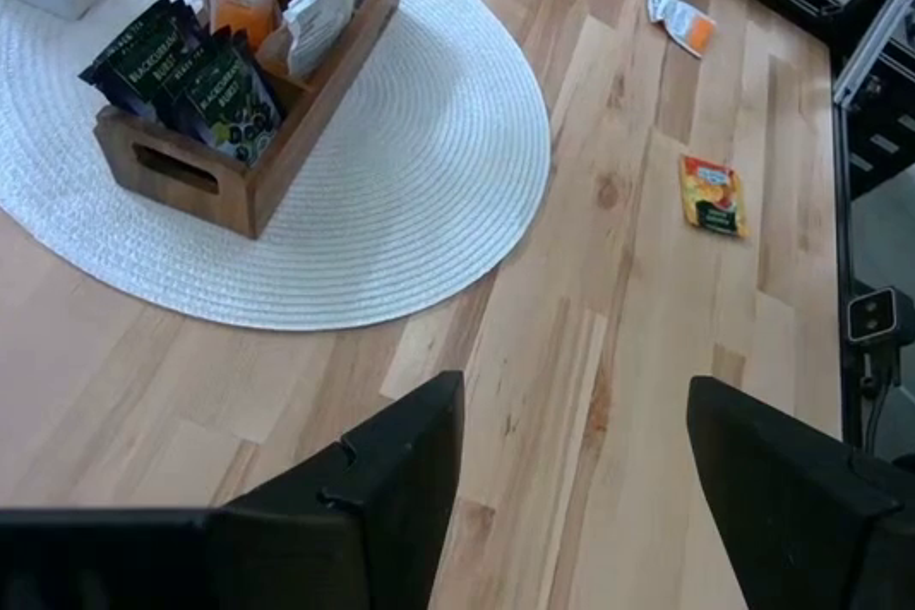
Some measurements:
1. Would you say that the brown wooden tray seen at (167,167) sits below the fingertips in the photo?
no
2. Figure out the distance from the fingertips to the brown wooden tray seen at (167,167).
28.3 cm
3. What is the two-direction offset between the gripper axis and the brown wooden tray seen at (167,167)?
20.3 cm left, then 2.6 cm up
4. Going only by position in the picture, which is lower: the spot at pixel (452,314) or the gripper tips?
the gripper tips
